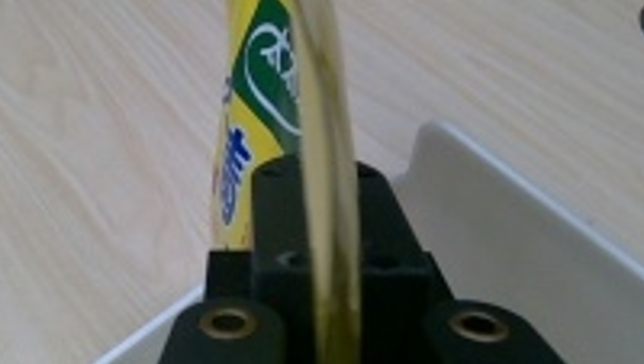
For this image, determine the depth of the spot at x=378, y=285.
Roughly 7.8 cm

Tell me the depth offset from the tray near x=590, y=304 to the spot at x=75, y=49.
Roughly 17.1 cm

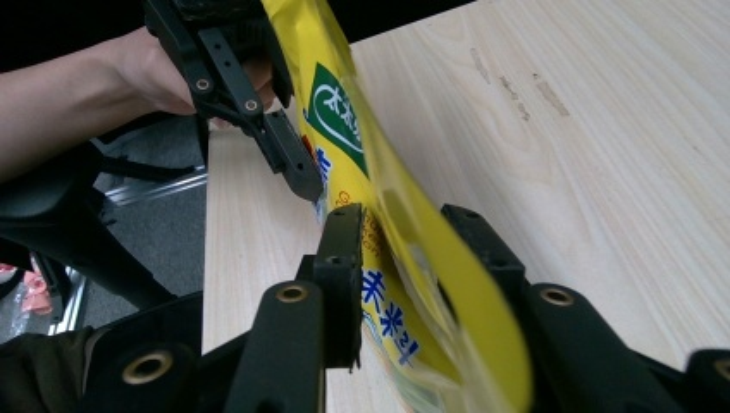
For this image, determine the depth of the spot at x=553, y=67.
Roughly 29.8 cm

Tell me the depth offset from the spot at x=484, y=305 to the spot at x=247, y=327.
Roughly 17.8 cm

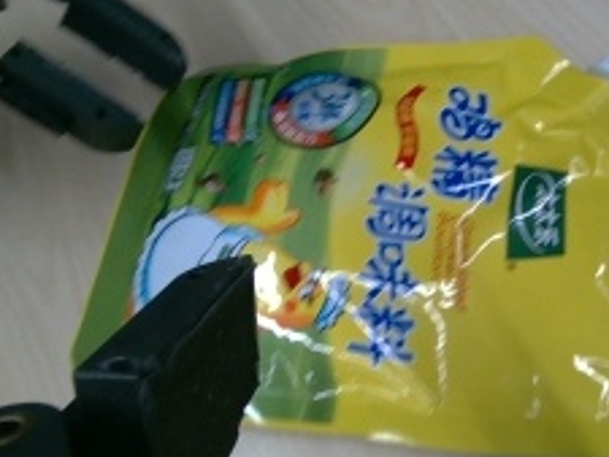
For this image, determine the depth of the spot at x=69, y=214.
Roughly 27.0 cm

Tell me the depth offset from the yellow seasoning pouch near x=407, y=247 to the spot at x=185, y=190.
Roughly 3.7 cm

